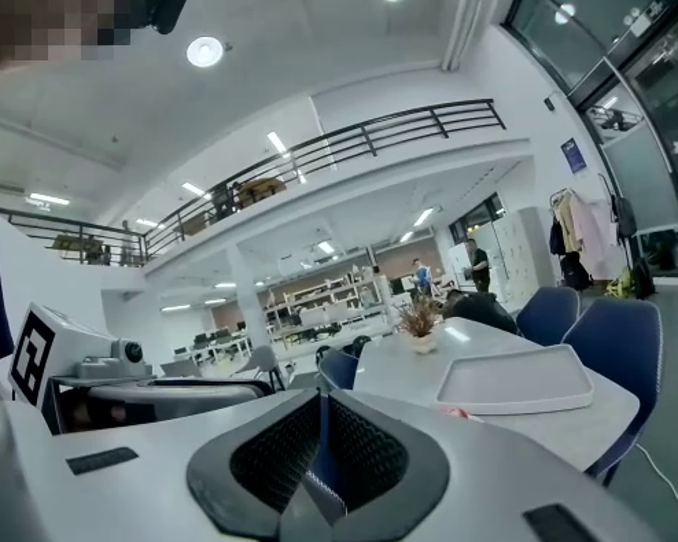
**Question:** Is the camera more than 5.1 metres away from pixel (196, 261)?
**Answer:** no

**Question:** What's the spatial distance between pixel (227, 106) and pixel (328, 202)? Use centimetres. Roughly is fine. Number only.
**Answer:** 289

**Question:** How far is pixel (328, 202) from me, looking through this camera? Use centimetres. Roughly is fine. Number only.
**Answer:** 294

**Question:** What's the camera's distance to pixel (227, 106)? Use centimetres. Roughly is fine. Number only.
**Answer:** 308

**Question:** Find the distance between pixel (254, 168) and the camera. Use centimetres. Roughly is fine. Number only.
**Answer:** 329

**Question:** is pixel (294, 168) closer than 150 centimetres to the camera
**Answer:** no

